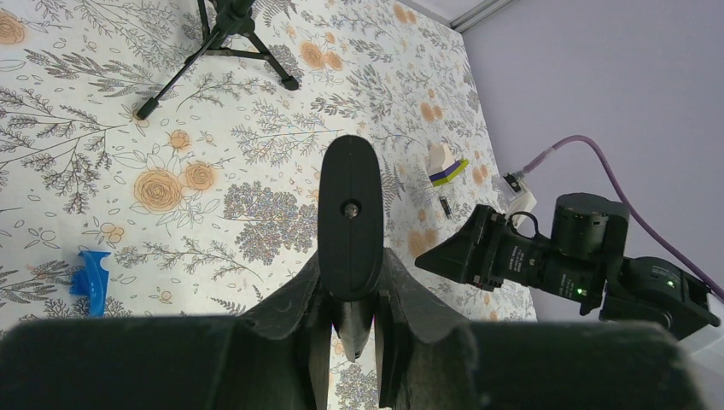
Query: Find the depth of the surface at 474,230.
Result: Around 0.446m.
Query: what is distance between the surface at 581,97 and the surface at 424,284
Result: I'd say 0.524m.
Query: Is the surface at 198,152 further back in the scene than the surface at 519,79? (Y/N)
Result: N
